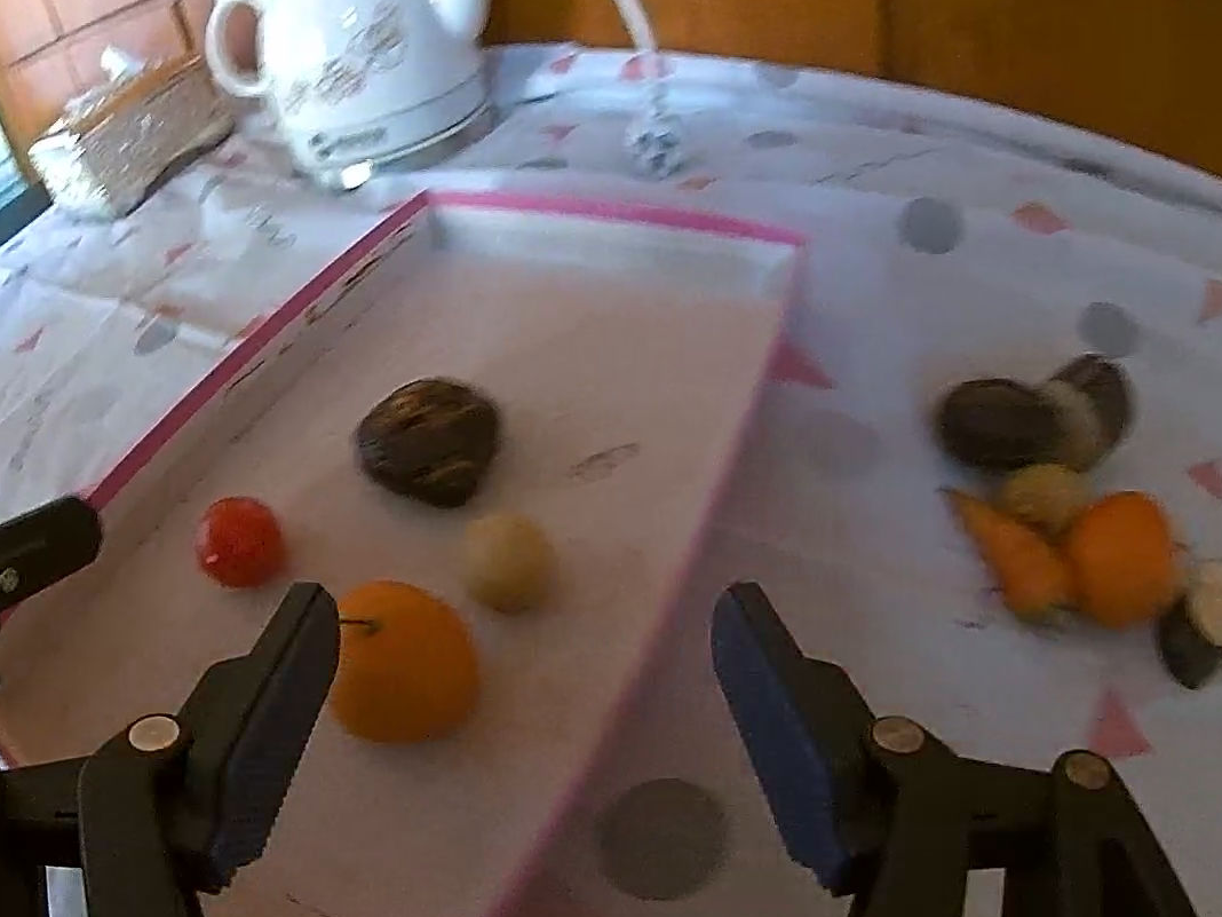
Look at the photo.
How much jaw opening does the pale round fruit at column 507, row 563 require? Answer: Roughly 2.4cm.
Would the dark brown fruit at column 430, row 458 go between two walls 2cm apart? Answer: No
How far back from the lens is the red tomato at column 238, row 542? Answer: 19.6cm from the camera.
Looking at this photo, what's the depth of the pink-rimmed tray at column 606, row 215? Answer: About 29.3cm.
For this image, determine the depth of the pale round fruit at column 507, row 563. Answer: About 17.7cm from the camera.
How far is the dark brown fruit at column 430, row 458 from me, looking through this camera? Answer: Estimated at 20.6cm.
